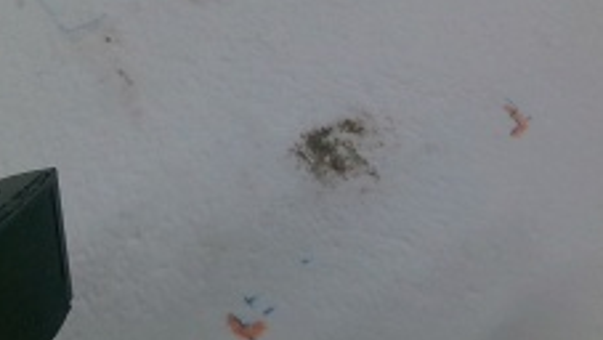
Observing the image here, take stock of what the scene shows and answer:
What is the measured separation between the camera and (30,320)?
0.081 meters

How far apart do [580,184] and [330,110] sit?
2.86 inches

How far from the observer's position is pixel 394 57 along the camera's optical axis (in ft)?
0.589

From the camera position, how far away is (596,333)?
14.2 cm

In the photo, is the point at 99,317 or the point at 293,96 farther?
the point at 293,96

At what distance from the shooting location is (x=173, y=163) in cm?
15.2

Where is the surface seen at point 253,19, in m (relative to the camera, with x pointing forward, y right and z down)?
(0.181, -0.015, -0.047)

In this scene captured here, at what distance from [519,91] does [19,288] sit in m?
0.150

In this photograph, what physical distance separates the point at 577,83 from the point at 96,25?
5.91 inches

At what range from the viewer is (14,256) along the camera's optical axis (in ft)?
0.255

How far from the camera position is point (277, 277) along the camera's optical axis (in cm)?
14.0

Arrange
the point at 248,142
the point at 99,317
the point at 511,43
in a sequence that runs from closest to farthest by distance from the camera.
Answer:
the point at 99,317
the point at 248,142
the point at 511,43

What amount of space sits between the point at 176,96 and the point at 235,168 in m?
0.029

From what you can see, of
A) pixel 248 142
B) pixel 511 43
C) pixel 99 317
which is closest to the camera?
pixel 99 317

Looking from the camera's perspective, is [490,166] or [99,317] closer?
[99,317]

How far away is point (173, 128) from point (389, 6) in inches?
3.29

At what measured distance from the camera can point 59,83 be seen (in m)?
0.162

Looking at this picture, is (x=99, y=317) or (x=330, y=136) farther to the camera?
(x=330, y=136)

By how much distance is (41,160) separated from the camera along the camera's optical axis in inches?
5.85

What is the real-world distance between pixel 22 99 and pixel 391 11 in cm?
11.6

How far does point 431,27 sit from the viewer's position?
7.38 inches

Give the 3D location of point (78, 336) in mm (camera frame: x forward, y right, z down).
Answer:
(128, -50, 37)

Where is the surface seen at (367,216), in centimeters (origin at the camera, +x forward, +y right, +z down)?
(15.1, 1.7, 1.2)
